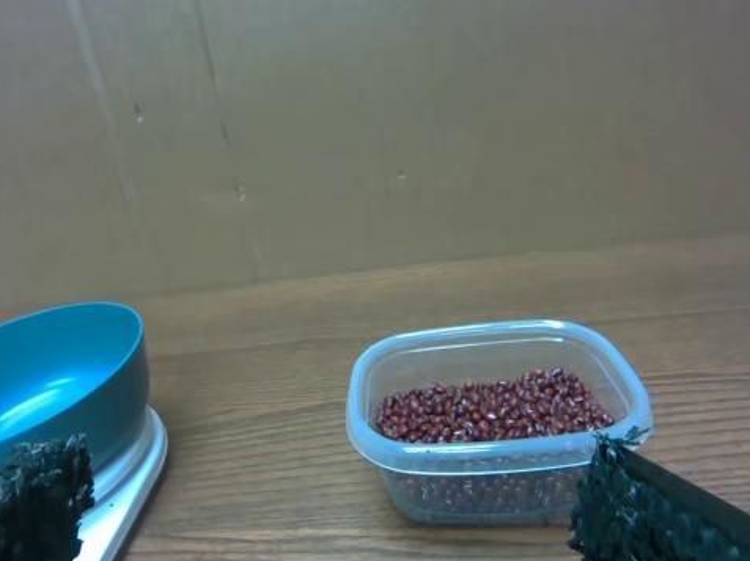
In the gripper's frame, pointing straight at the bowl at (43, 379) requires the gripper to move down.
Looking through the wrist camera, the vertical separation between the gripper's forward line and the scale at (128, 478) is 0.185 m down.
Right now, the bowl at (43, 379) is 0.390 m from the gripper tips.
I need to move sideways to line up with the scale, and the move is 0.141 m left.
